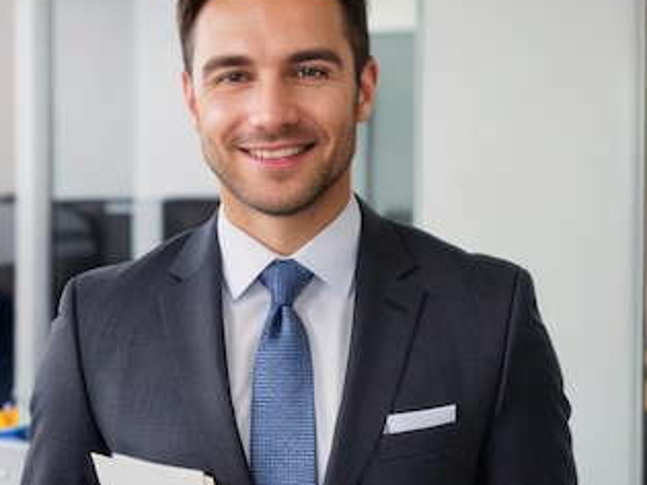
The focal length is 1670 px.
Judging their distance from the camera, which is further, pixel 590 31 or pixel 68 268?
pixel 68 268

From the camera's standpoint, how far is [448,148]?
3903 millimetres

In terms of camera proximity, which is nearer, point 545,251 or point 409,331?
point 409,331

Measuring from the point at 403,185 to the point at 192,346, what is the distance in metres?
2.25

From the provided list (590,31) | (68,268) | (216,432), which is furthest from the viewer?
(68,268)

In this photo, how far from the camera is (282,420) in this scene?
181cm

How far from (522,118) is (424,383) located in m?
2.03

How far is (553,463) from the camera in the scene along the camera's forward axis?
1.84 metres

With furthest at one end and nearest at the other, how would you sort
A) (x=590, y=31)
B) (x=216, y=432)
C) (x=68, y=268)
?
1. (x=68, y=268)
2. (x=590, y=31)
3. (x=216, y=432)

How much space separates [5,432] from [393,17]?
1.33 metres

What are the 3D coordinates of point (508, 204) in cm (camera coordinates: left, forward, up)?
(-42, 382, 9)

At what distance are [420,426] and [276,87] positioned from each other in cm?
40

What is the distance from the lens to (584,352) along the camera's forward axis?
3.72m

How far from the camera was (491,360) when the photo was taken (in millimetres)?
1842

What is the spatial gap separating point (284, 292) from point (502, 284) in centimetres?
25

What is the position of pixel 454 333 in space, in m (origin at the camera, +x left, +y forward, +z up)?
(-0.15, 1.85, -0.10)

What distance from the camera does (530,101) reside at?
3764 millimetres

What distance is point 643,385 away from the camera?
3660 mm

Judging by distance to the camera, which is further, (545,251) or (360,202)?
(545,251)

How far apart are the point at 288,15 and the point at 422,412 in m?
0.45

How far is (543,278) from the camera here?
3.78 metres

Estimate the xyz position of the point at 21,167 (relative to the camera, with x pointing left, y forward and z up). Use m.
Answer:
(0.87, 4.83, 0.22)

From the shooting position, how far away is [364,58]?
181cm
